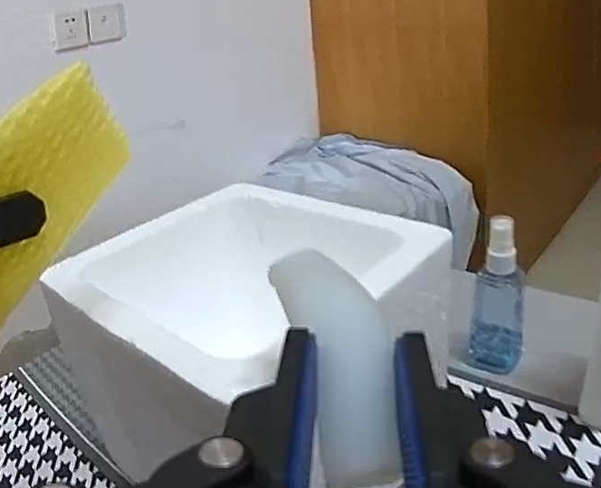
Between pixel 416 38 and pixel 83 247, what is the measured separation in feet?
3.362

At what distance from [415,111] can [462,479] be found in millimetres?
1536

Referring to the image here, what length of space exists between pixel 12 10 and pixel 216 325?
3.127 ft

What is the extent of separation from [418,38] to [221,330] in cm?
124.5

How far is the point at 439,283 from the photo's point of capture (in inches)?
11.87

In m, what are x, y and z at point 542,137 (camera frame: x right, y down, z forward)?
(0.840, -0.365, 1.776)

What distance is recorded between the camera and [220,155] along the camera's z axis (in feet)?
4.938

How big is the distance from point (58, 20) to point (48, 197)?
1054 millimetres

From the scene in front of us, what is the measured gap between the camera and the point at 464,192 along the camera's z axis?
56.52 inches

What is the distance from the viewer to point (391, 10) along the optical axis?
4.712 feet

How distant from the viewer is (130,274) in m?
0.334

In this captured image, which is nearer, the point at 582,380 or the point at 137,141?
the point at 582,380

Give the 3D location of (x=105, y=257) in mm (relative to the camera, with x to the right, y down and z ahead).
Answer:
(-117, 9, 319)

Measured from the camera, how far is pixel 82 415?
0.427 meters

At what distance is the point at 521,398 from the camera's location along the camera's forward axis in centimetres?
39.3

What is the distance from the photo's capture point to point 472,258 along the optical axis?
60.45 inches

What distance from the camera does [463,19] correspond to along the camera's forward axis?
130.3 centimetres

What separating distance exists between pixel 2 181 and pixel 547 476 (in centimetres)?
20.3

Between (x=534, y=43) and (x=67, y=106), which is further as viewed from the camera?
(x=534, y=43)

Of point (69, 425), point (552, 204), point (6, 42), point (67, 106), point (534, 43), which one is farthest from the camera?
point (552, 204)

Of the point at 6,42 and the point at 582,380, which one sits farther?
the point at 6,42

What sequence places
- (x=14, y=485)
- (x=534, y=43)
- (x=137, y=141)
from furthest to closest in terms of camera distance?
(x=534, y=43), (x=137, y=141), (x=14, y=485)

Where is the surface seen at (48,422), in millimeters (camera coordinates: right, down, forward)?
(-215, 153, 420)
